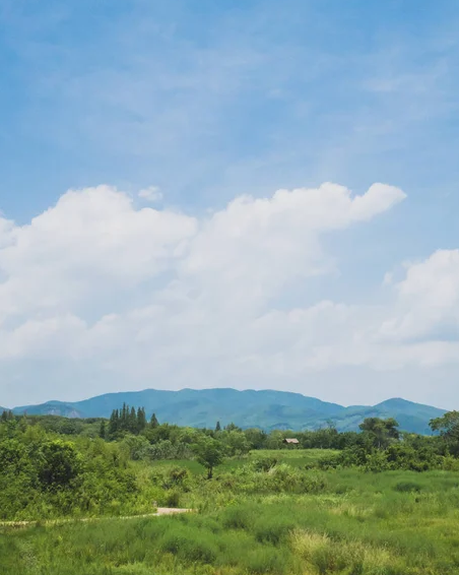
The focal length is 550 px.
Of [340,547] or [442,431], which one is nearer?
[340,547]

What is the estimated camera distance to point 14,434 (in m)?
33.7

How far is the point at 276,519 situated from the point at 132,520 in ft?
17.7

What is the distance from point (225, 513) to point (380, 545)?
6638 mm

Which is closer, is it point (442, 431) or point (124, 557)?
point (124, 557)

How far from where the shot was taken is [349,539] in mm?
17456

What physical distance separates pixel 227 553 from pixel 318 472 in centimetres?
2556

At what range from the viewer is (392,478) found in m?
36.6

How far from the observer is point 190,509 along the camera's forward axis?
88.8ft

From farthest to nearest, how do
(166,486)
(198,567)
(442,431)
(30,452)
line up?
1. (442,431)
2. (166,486)
3. (30,452)
4. (198,567)

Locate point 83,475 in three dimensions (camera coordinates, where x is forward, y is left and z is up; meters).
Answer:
(27.44, 7.31, -9.46)

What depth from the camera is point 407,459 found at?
47.1m

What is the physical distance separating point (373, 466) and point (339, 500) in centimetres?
1957

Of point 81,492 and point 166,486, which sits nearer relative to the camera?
point 81,492

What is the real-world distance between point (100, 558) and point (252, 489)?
1878cm

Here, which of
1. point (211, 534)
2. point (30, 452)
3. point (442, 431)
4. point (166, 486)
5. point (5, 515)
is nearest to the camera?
point (211, 534)

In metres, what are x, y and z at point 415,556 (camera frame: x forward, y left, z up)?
(16.22, -5.49, -7.93)

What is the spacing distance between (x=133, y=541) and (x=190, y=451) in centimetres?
5856

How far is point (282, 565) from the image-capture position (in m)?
15.9

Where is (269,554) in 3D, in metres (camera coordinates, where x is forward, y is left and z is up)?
(16.49, -1.20, -8.01)

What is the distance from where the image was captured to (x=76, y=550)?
16.9 metres

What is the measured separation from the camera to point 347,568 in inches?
615

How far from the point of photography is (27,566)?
50.1 feet
